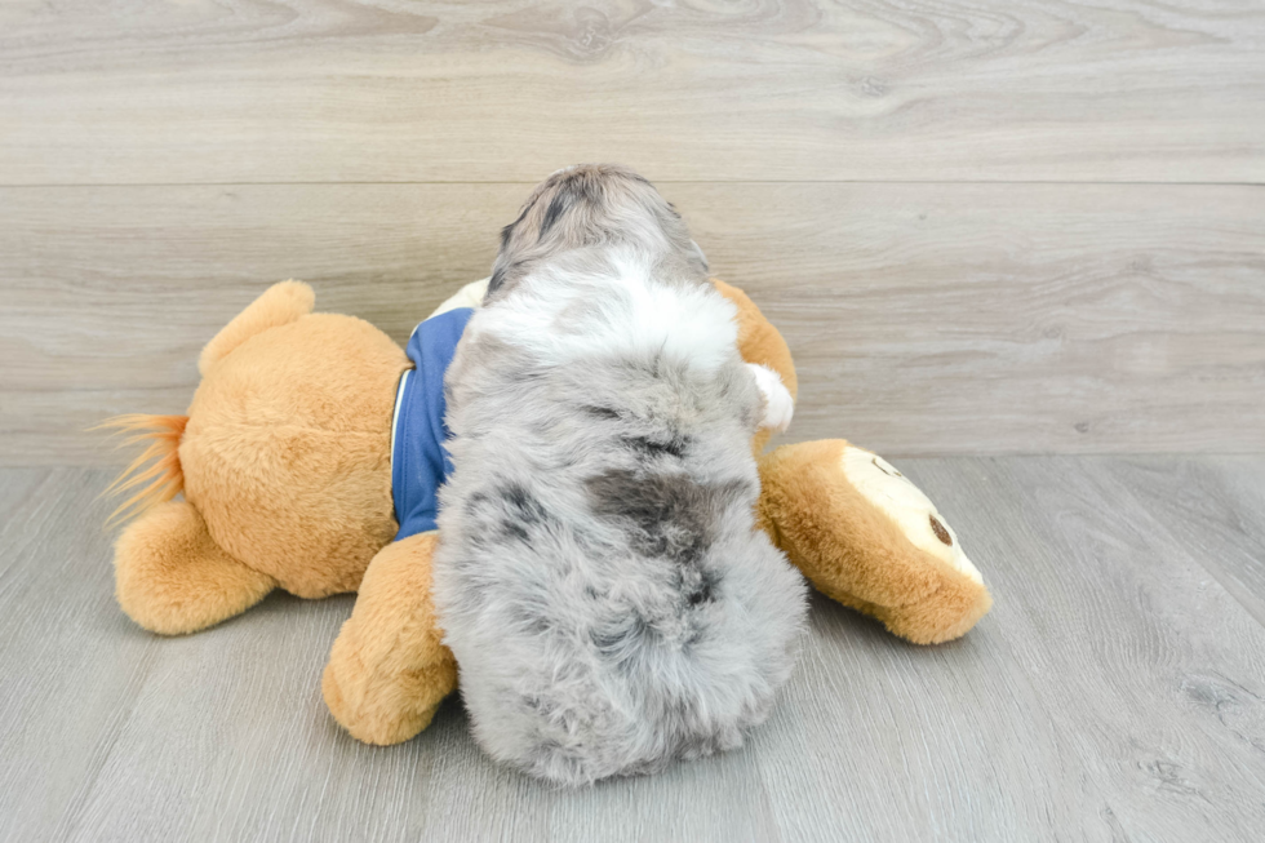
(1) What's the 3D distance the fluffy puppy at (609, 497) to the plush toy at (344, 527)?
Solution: ~154 millimeters
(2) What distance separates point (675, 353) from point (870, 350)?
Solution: ~247 millimeters
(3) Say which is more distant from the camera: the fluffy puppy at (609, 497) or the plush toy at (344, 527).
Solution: The plush toy
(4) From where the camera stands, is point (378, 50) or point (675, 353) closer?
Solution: Point (675, 353)
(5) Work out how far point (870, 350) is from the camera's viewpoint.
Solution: ~672 millimeters
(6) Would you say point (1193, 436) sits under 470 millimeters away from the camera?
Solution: No
